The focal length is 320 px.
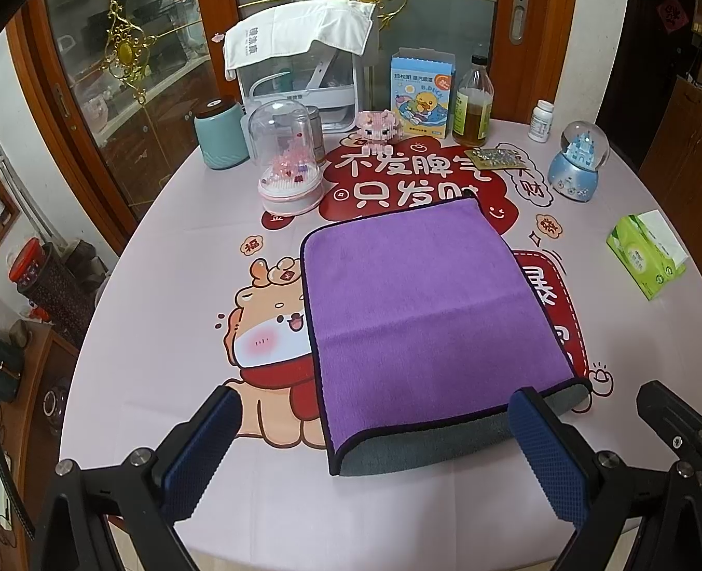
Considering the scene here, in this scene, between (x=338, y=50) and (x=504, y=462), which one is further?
(x=338, y=50)

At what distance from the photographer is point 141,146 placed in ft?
4.105

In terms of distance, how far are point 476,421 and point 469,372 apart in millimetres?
60

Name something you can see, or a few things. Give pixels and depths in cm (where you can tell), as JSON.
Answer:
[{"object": "glass dome", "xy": [288, 166]}, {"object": "table", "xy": [177, 269], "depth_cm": 44.7}, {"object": "duck box", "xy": [421, 98], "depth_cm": 56.0}, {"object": "white appliance", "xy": [301, 72], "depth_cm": 54.1}, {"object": "purple towel", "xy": [426, 311], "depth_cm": 36.8}, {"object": "green tissue pack", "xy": [646, 254]}]

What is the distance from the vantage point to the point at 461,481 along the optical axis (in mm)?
255

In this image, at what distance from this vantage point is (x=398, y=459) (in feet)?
0.858

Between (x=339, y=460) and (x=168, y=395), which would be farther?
(x=168, y=395)

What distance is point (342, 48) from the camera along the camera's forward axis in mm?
456

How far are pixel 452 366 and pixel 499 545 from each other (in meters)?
0.206

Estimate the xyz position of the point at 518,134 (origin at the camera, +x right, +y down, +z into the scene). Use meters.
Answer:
(0.399, -0.374, 0.640)

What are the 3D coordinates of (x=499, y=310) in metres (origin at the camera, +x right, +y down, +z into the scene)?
(0.181, 0.030, 0.360)

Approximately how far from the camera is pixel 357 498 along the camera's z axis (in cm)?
25.6

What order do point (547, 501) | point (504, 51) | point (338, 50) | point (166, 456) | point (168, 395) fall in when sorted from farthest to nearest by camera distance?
point (504, 51) > point (338, 50) > point (168, 395) > point (547, 501) > point (166, 456)

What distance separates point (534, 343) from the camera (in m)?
0.330

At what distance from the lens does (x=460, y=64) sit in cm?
64.6

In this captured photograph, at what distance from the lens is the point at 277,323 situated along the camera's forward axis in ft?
1.242

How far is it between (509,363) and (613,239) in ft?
1.060

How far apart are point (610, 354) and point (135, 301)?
69.2 cm
